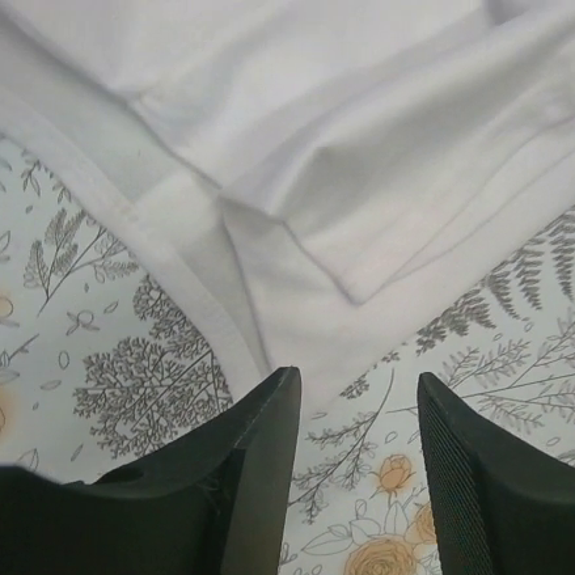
- Is the white cloth at (502,108) less than 2 inches from the gripper's fingertips?
= no
